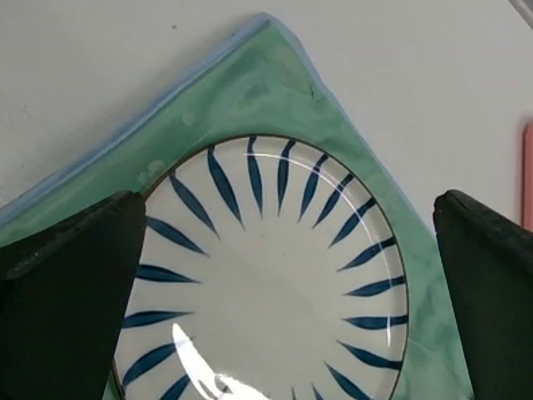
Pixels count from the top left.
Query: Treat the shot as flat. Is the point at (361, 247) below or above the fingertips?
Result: below
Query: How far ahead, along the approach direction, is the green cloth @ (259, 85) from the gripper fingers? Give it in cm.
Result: 15.9 cm
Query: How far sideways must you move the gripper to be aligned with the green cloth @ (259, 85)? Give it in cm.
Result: 2.6 cm to the left
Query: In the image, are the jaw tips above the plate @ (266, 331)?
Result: yes
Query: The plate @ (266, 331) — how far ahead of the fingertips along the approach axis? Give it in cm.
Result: 2.5 cm
